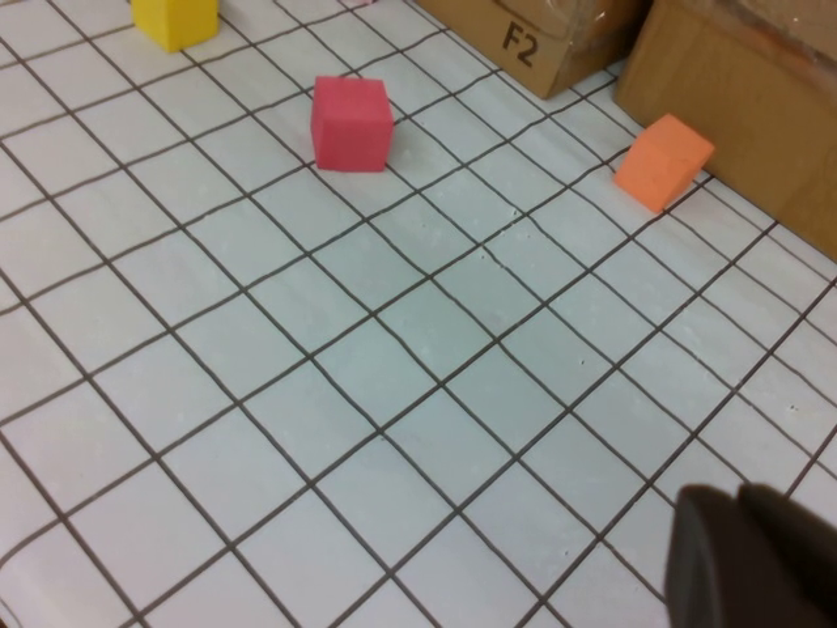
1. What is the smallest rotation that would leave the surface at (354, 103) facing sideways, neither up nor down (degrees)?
89 deg
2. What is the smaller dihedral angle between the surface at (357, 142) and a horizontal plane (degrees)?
87 deg
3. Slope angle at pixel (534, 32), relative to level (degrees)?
86 deg
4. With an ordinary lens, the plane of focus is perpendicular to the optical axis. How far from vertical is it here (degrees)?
52 deg
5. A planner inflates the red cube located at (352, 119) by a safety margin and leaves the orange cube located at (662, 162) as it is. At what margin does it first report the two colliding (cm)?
13.8 centimeters
